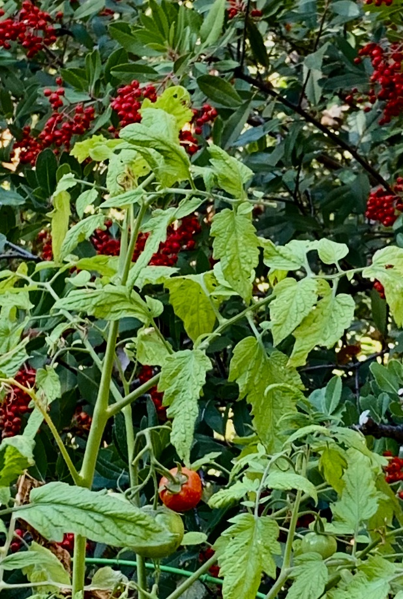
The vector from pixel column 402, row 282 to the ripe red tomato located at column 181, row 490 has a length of 256 mm.
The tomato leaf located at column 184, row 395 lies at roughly 895 mm from the camera.
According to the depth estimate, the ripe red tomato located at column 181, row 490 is 1015 mm from the camera.
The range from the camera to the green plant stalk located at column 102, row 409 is 928 mm.
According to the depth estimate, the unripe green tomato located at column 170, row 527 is 952 mm from the camera.
